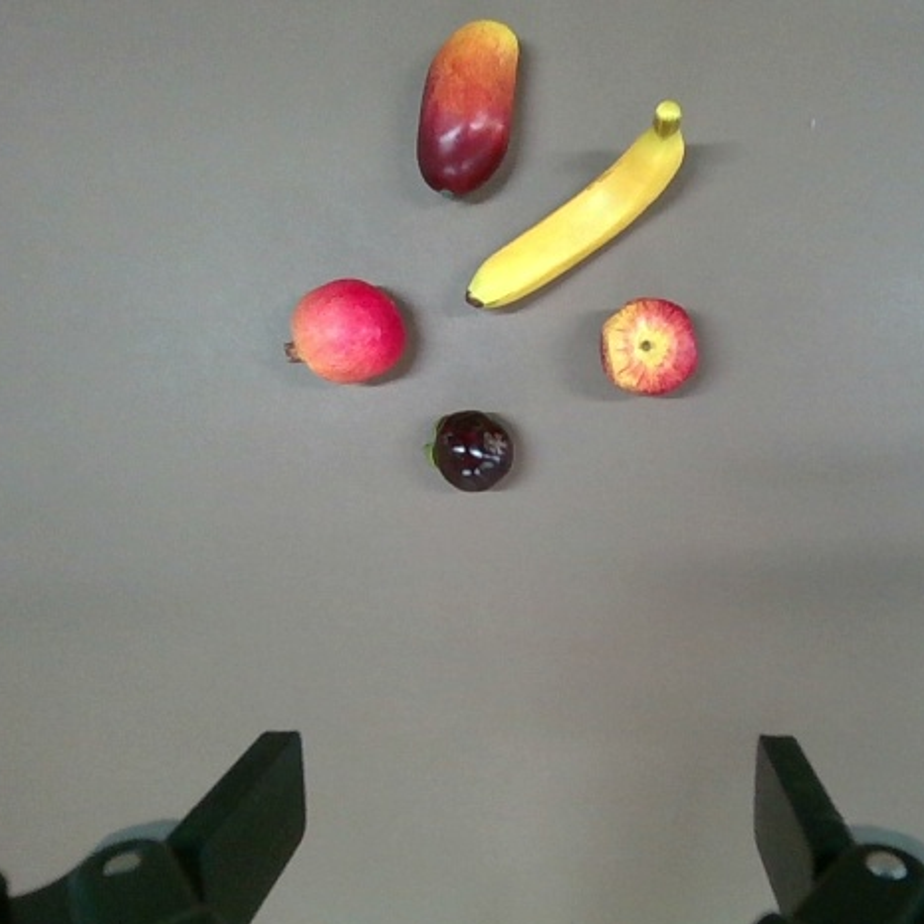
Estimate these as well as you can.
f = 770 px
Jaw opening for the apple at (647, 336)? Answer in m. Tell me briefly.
Roughly 0.067 metres.
